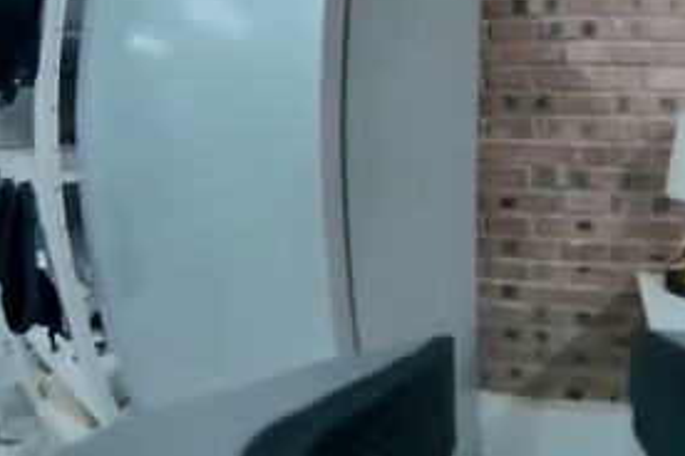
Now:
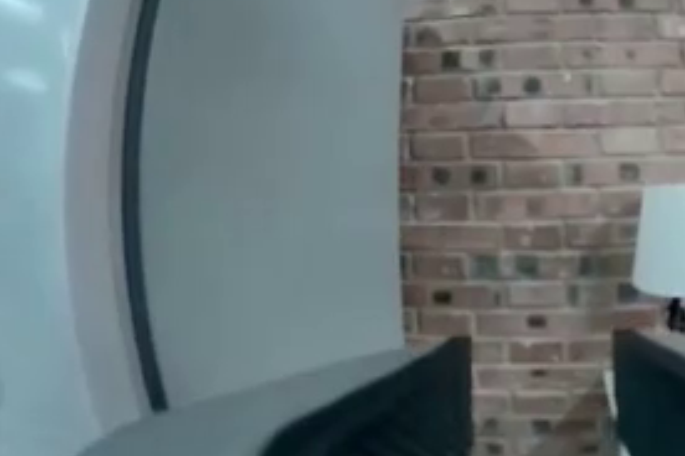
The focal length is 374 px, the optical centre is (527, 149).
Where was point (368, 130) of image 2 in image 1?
[460, 59]
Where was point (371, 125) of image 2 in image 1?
[462, 55]
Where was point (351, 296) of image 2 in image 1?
[447, 184]
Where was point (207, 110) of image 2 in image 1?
[380, 30]
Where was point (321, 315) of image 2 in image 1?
[430, 191]
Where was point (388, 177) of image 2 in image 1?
[470, 104]
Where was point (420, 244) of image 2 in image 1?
[492, 157]
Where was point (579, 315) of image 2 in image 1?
[619, 222]
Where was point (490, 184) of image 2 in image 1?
[550, 110]
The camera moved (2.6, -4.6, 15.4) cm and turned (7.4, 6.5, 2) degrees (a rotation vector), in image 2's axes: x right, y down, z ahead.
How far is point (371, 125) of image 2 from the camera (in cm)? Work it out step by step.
Match in image 1: (462, 55)
Lens distortion: too large to triangulate
Depth ≈ 52.9 cm
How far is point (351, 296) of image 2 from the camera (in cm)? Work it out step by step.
Match in image 1: (447, 184)
Lens distortion: too large to triangulate
Depth ≈ 44.3 cm
